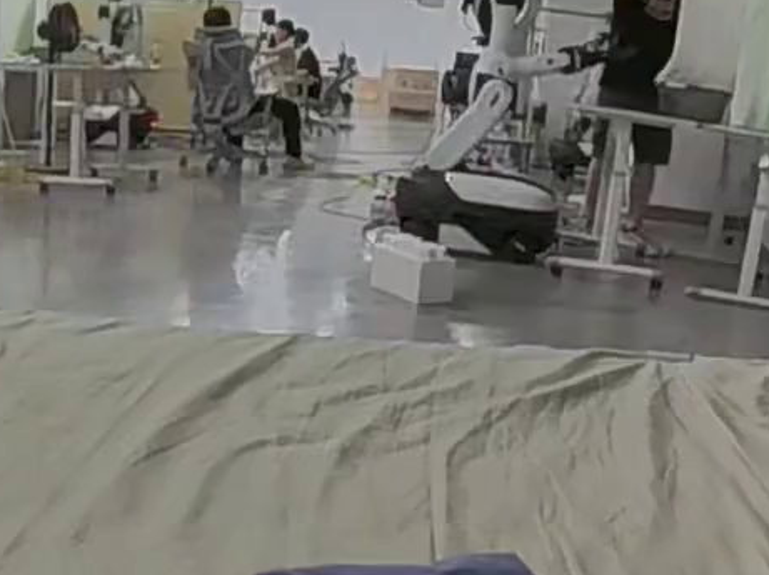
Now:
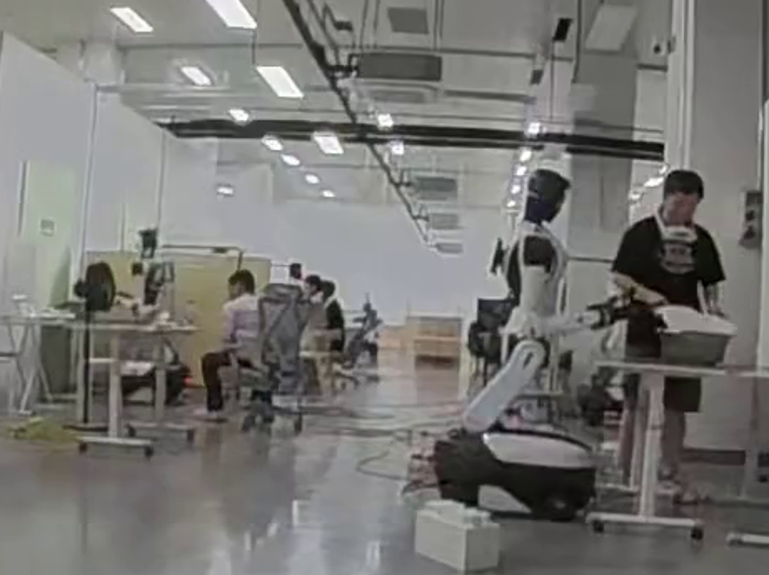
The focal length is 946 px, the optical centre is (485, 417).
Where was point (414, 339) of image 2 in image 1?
[390, 90]
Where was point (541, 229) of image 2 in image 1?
out of view
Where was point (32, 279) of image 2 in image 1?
out of view
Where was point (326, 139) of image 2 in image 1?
out of view
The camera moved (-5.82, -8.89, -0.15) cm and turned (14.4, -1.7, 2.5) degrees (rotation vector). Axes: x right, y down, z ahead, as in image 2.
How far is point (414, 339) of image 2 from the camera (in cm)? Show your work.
Match in image 1: (390, 90)
Lens distortion: too large to triangulate
Estimated depth ≈ 716.8 cm
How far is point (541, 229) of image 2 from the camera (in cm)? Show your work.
Match in image 1: out of view, so can't triangulate
Estimated depth ≈ 416.5 cm
